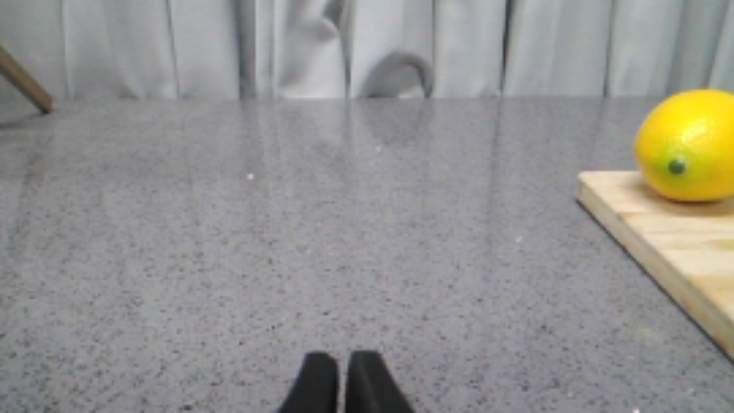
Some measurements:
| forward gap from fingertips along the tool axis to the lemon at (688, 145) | 0.226 m |
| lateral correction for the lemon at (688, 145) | 0.191 m to the right |
